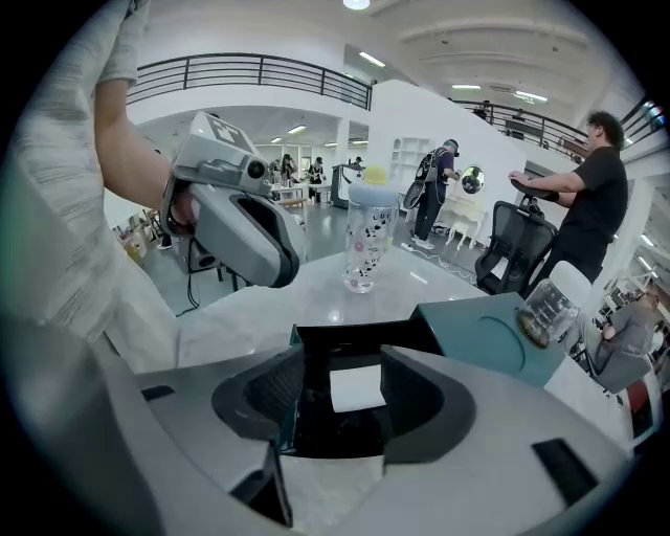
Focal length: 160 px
The distance between the camera and the surface at (285, 319) comes out to 275mm.
distance from the surface at (395, 131) to the surface at (259, 194) is roughly 4466mm
The depth of the surface at (263, 139) exceeds that of the surface at (199, 350) by 3680mm.
Comparing the surface at (395, 131) with the surface at (233, 315), the object at greater depth is the surface at (395, 131).
The range from the camera to the surface at (348, 170) is 3191mm.
